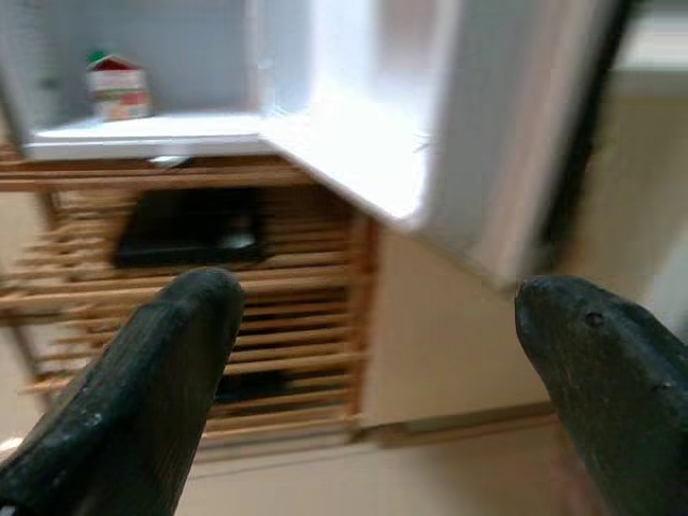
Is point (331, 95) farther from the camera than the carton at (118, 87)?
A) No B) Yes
A)
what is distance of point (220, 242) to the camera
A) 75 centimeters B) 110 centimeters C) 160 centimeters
A)
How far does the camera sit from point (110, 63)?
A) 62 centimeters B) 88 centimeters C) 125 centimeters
A)
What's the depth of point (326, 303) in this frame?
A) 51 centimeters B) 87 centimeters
B)
